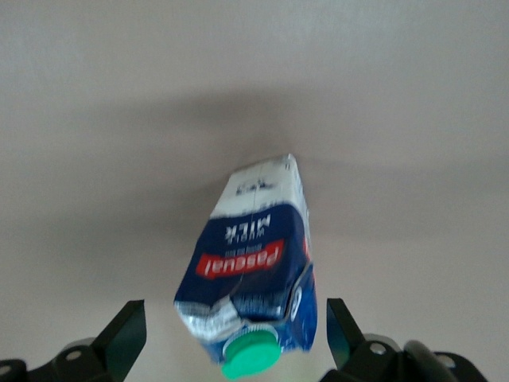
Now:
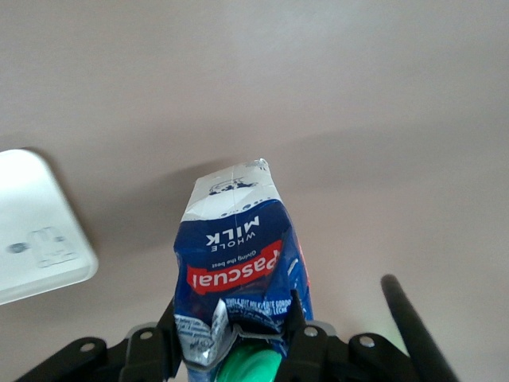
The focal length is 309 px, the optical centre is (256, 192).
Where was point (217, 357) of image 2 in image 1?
moved
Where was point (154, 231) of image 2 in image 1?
[14, 256]
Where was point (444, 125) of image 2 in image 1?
[375, 190]
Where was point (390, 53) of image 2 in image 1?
[298, 85]
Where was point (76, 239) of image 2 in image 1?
out of view
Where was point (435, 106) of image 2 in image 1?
[363, 163]
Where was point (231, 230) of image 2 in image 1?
moved
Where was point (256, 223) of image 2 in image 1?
moved
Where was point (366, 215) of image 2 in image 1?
hidden
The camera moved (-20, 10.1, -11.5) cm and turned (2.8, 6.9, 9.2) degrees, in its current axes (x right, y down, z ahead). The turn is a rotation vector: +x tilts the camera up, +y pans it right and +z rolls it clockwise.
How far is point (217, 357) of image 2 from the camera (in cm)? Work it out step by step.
Match in image 1: it moved, so can't triangulate
Estimated depth ≈ 12.9 cm
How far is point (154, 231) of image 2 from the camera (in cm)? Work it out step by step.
Match in image 1: (14, 256)
Lens distortion: small
With the camera's turn undone = (14, 256) rotated by (-2.8, -6.9, -9.2) degrees = (-40, 326)
Shift in x = -40 - 154 = -194 px
Pixels from centre = -40 - 256 = -296 px
Depth = (focal length · move right - pixels from centre · move ahead) / shift = (309 · (-20) - (-296) · (-11.5)) / (-194) = (-6180 - 3404) / (-194) = -9584 / (-194) = 49.4 cm
